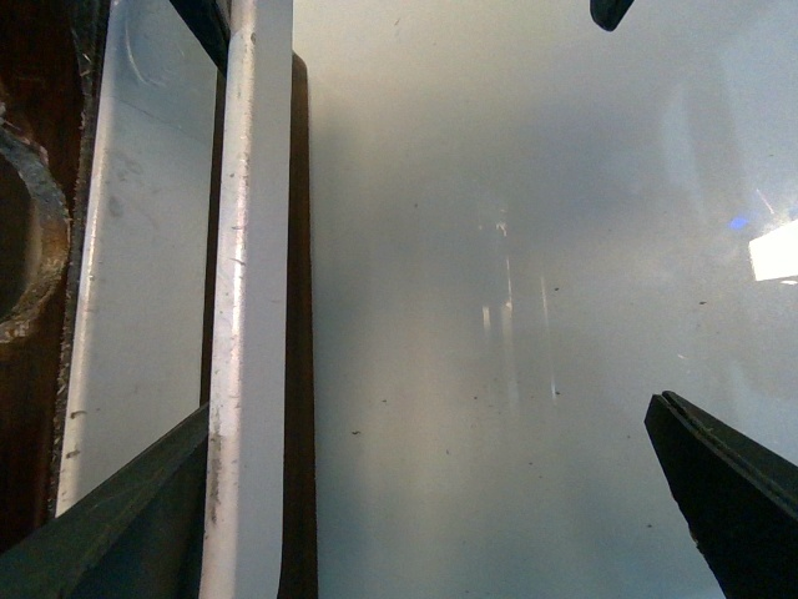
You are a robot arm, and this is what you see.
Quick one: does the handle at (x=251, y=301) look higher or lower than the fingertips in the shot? Higher.
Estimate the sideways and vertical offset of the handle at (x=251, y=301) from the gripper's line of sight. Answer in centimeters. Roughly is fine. Left: 3 centimetres and up: 3 centimetres.
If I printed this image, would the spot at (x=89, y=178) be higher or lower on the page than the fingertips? Higher.
